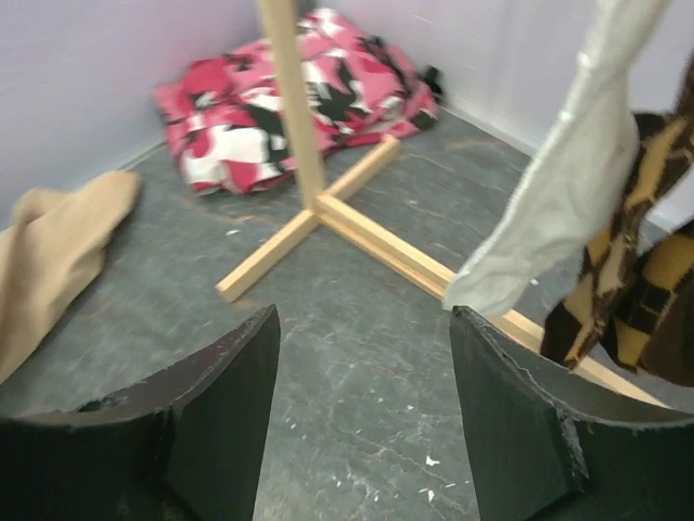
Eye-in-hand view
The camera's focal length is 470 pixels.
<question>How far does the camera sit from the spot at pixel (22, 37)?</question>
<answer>52.1 centimetres</answer>
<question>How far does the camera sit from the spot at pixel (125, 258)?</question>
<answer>51.8 centimetres</answer>
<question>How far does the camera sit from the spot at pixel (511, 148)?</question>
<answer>56.9 centimetres</answer>
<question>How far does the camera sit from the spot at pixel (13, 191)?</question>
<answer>60.4 centimetres</answer>
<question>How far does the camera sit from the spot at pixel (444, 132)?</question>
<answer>59.4 centimetres</answer>
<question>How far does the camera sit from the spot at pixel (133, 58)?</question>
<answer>61.4 centimetres</answer>
